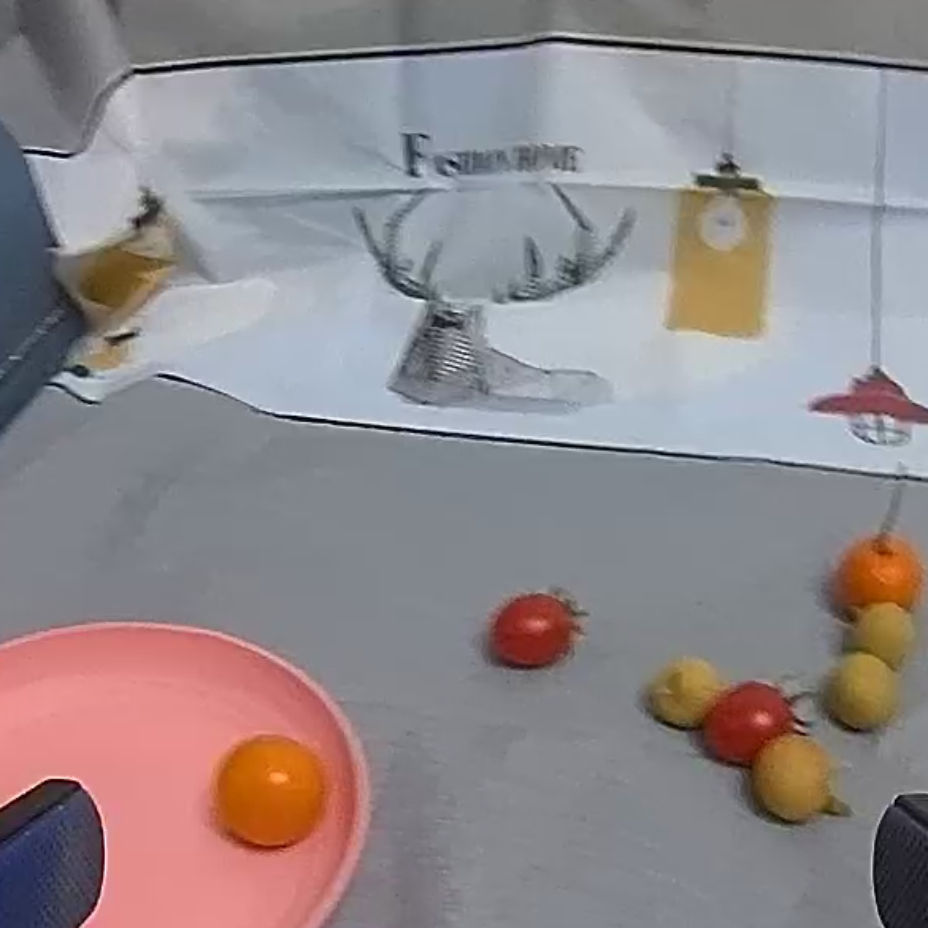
[request] Tapping the large orange mandarin at pixel (267, 798) on its right edge sends it which way, away from the centre or toward the centre of the image?
[reply] away from the centre
[request] Which side of the image is free of the plate at pixel (135, 713), right or left?
[reply] right
